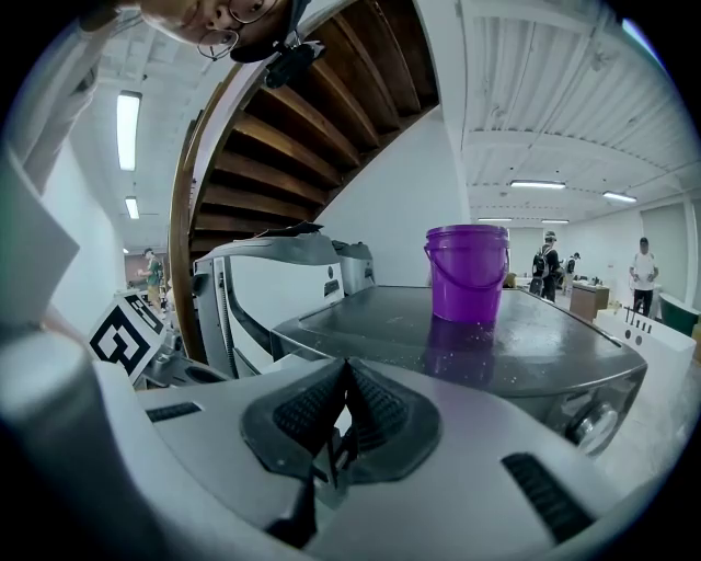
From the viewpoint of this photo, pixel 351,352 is 0.2 m away.
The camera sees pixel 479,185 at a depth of 2.8 m.
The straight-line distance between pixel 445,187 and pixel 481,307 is 1.5 m.
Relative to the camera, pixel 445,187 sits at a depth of 1.3 m.
